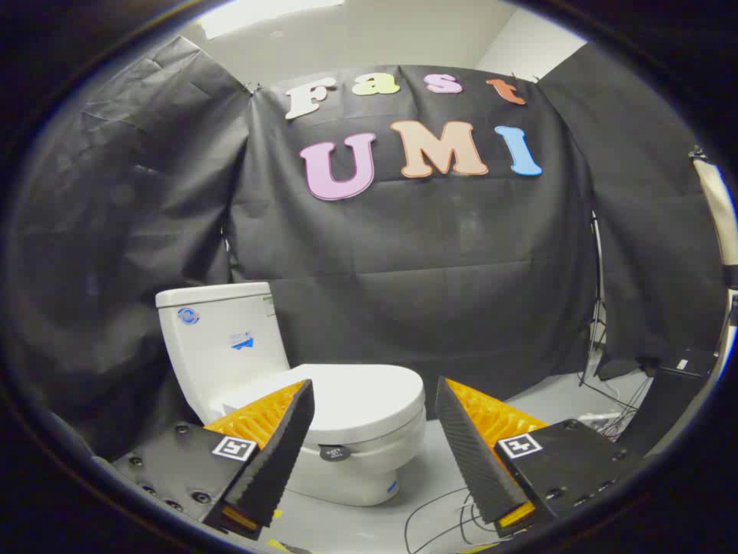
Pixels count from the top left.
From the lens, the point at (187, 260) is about 71.4 centimetres away.
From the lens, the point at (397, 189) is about 89.9 centimetres away.
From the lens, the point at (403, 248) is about 89.8 centimetres away.
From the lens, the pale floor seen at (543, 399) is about 73.2 centimetres away.
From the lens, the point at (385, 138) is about 90.2 centimetres away.
